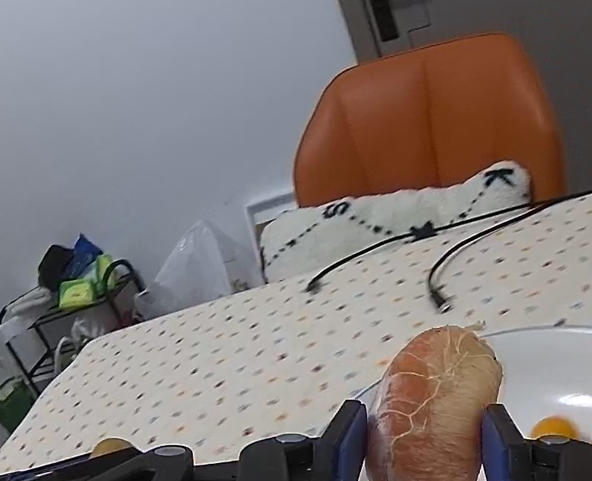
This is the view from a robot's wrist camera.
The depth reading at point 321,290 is 20.9 inches.
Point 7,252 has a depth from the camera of 84.7 inches.
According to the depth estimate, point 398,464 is 4.6 inches from the camera.
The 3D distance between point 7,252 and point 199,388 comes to 81.2 inches.
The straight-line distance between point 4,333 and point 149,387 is 71.2 inches.
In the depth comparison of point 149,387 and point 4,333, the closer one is point 149,387.
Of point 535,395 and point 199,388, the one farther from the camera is point 199,388.
